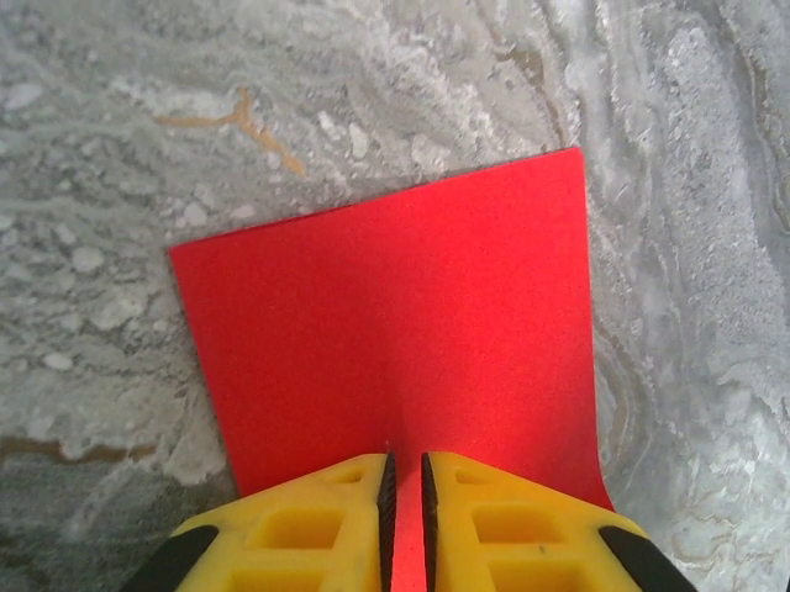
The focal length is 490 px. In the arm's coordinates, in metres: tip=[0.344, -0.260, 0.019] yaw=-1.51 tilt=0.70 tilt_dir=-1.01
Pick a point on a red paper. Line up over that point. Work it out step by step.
Red paper: at (412, 321)
Where the gripper would land: (398, 472)
Gap right in the image ~ 0.002 m
Gap up in the image ~ 0.030 m
Image right, in the arm's axes = (cos(yaw), sin(yaw)) = (cos(-1.51), sin(-1.51)) = (0.061, -0.998)
Image up, in the arm's axes = (-sin(yaw), cos(yaw)) = (0.998, 0.061)
Move = gap right * image right + gap up * image up = 0.002 * (0.061, -0.998) + 0.030 * (0.998, 0.061) = (0.030, 0.000) m
Target = tip + move = (0.344, -0.260) + (0.030, 0.000) = (0.374, -0.260) m
Distance to move = sqrt(0.030**2 + 0.000**2) = 0.030 m
Lined up before moving (within 0.02 m)? 0.030 >= 0.02, so no
